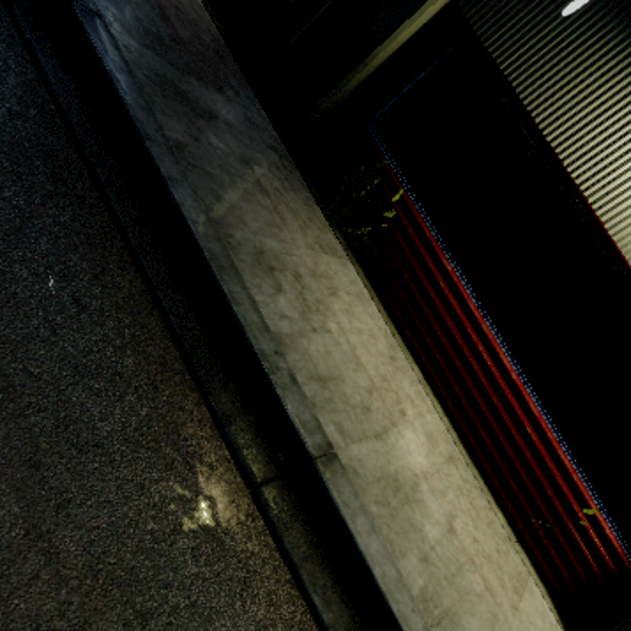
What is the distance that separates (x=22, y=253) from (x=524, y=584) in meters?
5.24

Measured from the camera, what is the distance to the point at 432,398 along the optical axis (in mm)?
6682

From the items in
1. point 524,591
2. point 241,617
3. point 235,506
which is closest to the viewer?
point 241,617

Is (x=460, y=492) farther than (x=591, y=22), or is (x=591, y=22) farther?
(x=591, y=22)

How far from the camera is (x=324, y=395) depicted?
14.5 feet

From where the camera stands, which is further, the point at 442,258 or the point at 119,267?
the point at 442,258

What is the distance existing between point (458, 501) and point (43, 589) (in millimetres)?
3985

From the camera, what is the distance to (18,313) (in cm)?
301

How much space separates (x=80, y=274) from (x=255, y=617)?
2.23 m

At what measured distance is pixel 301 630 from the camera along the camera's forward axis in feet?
10.2

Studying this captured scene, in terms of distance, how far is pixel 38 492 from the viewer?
248 cm

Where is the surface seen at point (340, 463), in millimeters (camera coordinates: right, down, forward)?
(187, 1078, 3939)

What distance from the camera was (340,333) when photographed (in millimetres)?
5356

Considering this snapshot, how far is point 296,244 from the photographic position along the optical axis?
576cm

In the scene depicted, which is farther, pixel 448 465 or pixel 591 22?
pixel 591 22

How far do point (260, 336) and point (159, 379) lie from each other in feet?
2.84

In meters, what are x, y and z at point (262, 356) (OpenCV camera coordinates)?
(-0.36, 0.31, 3.99)

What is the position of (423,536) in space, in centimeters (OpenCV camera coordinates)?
(87, 179, 431)

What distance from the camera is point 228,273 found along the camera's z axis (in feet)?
14.2

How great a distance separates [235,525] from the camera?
3232 mm

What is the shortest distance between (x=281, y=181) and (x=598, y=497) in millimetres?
4990

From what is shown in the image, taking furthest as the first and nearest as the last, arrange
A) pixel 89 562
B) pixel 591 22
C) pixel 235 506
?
1. pixel 591 22
2. pixel 235 506
3. pixel 89 562

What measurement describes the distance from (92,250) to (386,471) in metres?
2.67
